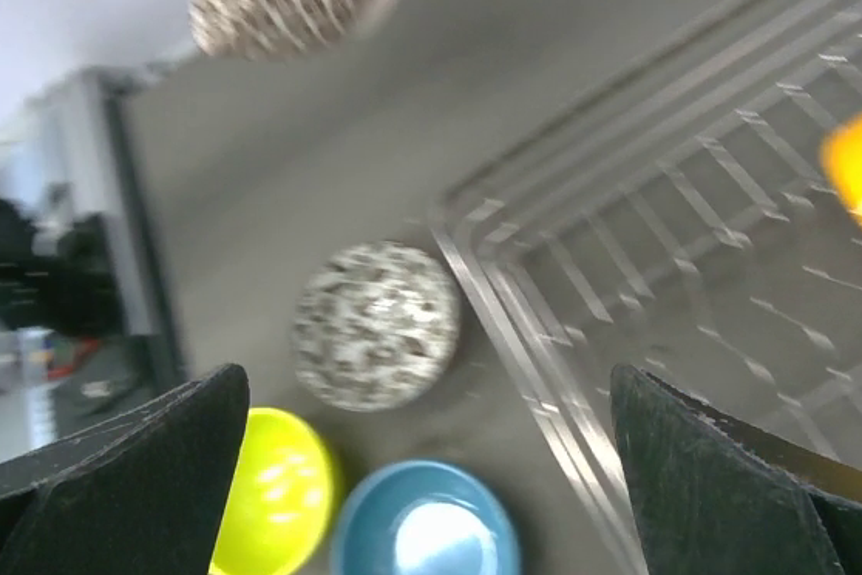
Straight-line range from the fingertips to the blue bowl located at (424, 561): 11 inches.
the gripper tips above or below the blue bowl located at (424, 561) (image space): Above.
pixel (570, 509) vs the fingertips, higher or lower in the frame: Lower.
